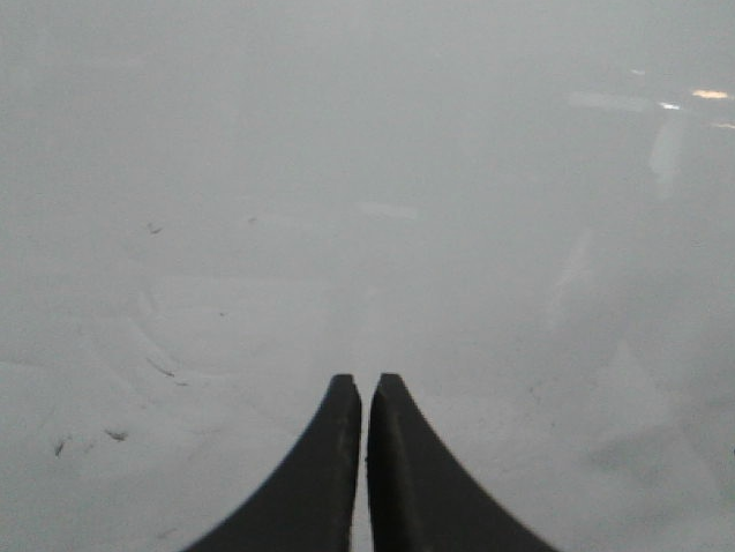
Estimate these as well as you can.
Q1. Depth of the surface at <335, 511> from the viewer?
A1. 6.9 cm

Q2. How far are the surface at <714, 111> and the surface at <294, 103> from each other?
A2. 20.3 cm

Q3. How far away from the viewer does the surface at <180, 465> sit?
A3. 20.8 cm

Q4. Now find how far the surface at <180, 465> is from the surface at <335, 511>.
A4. 15.7 cm

